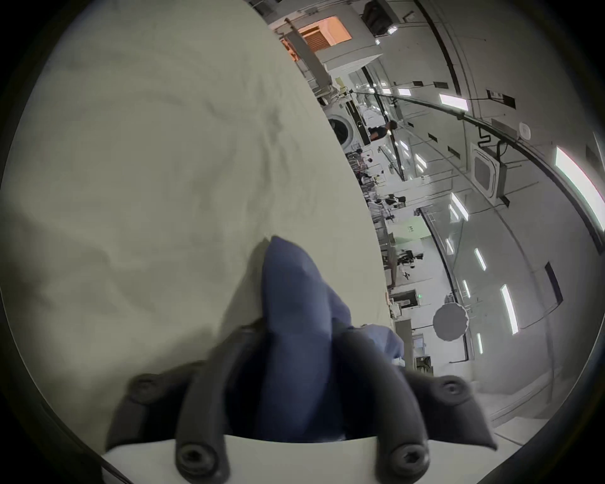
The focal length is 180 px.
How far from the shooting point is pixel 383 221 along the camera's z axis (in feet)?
17.113

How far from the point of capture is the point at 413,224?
543.2 centimetres

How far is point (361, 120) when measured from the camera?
1639mm

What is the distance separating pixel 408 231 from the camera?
530.7 centimetres

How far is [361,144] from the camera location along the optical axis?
184.3cm

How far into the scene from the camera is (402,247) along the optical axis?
5129 mm

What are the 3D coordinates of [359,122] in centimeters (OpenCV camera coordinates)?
(62.7, -134.6, 164.7)

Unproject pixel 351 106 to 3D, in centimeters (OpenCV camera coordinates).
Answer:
(52.2, -147.4, 153.2)

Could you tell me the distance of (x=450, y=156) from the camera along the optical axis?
236.99 inches

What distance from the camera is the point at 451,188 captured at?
584.8 cm

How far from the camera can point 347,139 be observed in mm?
1839

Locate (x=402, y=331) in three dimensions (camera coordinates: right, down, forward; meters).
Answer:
(2.010, 1.804, 2.948)
